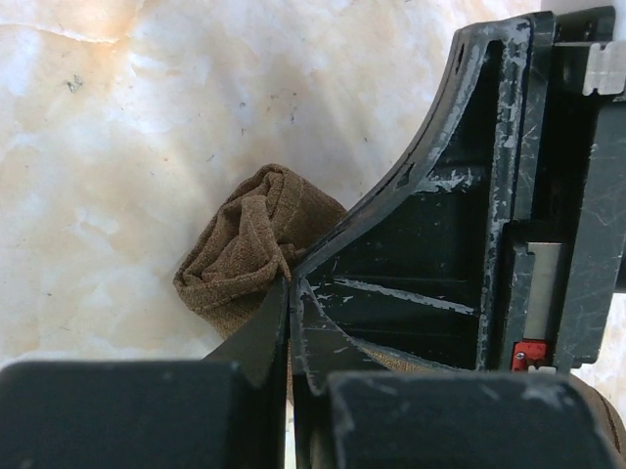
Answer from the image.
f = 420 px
- So how far away from us is the spot at <39, 436> in this picture? (Unit: cm)
- 2.9 cm
- I'd like to know the distance between the spot at <22, 318> and the spot at <5, 362>. (Unit: cm)
- 1.5 cm
- Estimate depth: the spot at <5, 362>. (Unit: cm)
- 13.4 cm
- For this image, determine the depth of the spot at <338, 24>. (Unit: cm)
- 21.4 cm
- So how far is the spot at <564, 312> from the spot at <39, 436>? (Unit: cm)
- 11.2 cm
- What's the distance from my viewpoint to the spot at <617, 315>? (Unit: cm)
- 31.3 cm
- What's the camera's distance to the spot at <22, 318>? (Unit: cm)
- 13.8 cm
